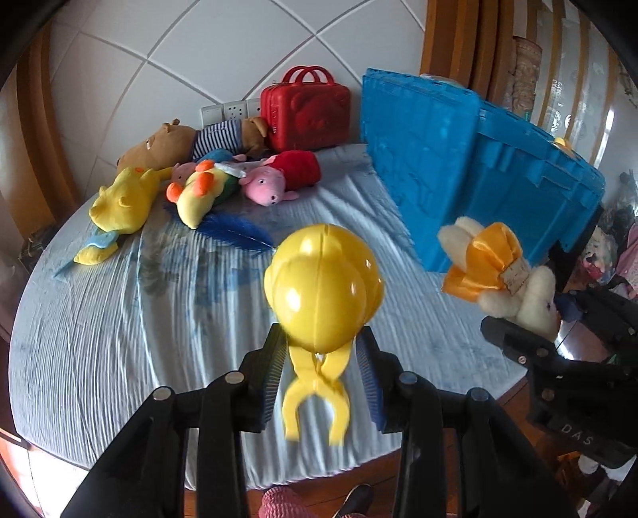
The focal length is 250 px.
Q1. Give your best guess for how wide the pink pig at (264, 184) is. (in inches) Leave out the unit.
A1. 3.4

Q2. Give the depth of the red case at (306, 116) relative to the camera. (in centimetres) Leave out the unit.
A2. 62.1

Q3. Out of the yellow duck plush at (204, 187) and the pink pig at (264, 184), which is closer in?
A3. yellow duck plush

